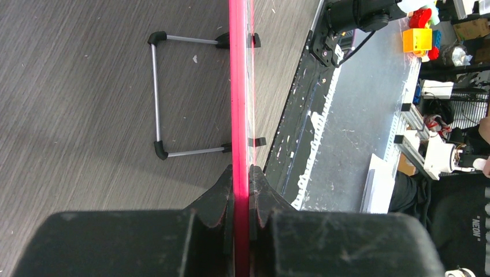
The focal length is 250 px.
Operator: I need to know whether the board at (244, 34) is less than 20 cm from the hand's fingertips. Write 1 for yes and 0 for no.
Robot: 1
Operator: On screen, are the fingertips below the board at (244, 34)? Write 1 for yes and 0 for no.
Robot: 1
